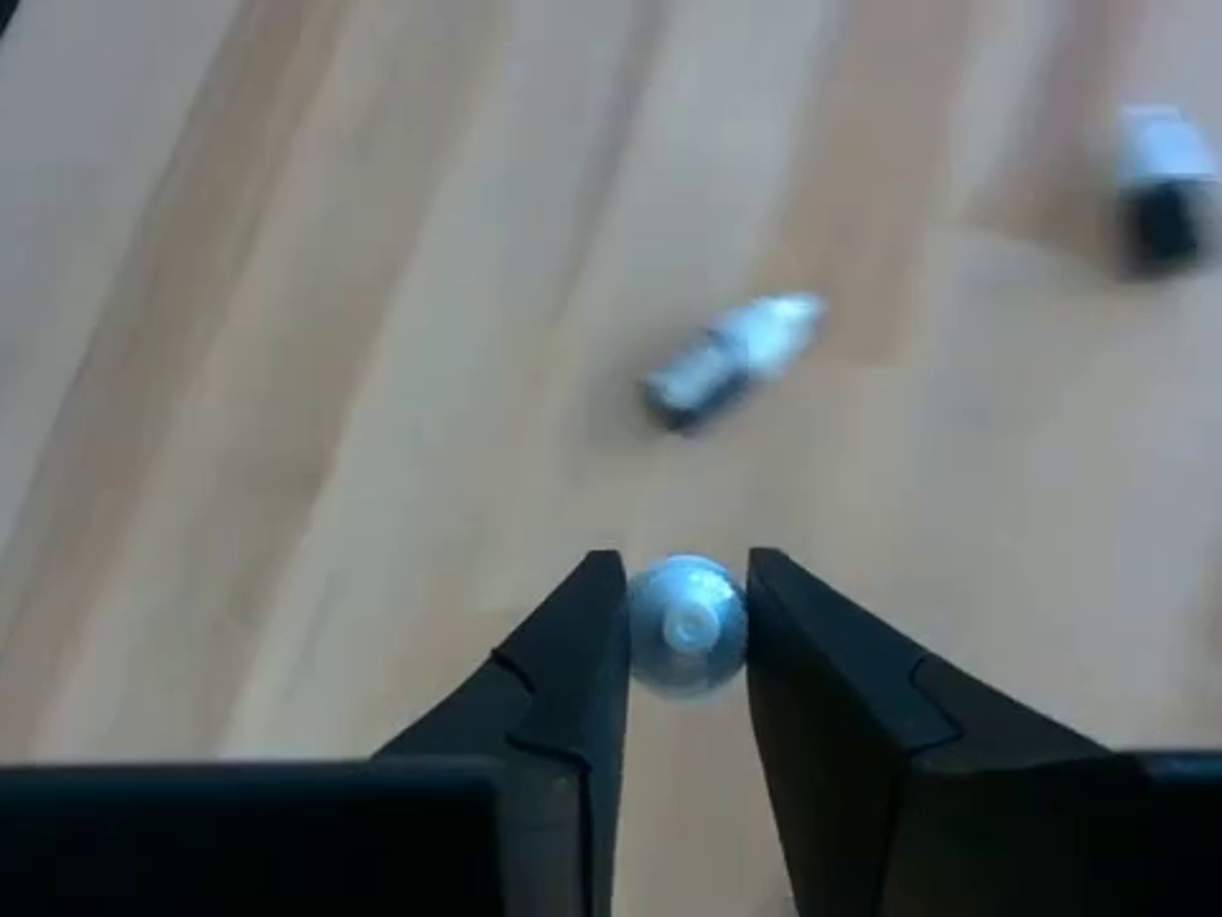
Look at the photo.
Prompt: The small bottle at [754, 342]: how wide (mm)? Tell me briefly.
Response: Looks like 18 mm.

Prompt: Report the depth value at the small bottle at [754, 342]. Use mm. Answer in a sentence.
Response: That's 206 mm.

